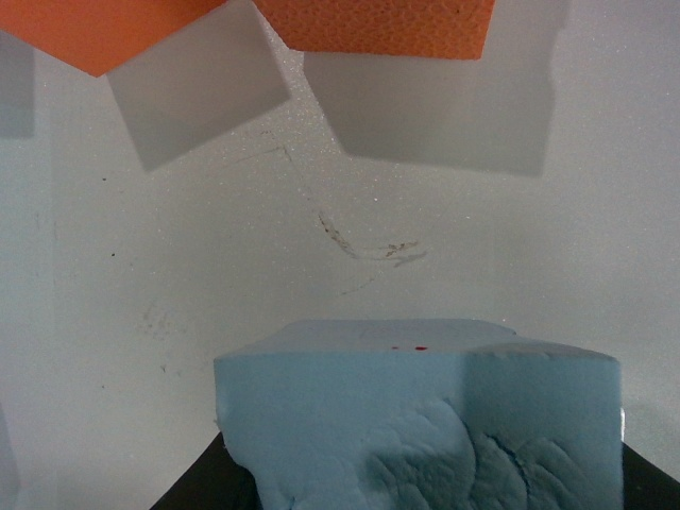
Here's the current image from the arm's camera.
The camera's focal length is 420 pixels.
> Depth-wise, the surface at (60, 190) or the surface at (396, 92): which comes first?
surface at (396, 92)
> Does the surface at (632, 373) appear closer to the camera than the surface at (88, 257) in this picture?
Yes
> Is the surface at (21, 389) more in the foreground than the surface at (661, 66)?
No
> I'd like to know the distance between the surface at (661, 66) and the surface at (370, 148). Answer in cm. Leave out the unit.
8.4
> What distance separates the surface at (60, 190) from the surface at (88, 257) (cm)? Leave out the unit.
2.8
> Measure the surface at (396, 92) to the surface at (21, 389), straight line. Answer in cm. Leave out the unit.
18.2
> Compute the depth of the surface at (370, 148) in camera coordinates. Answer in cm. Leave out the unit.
13.4
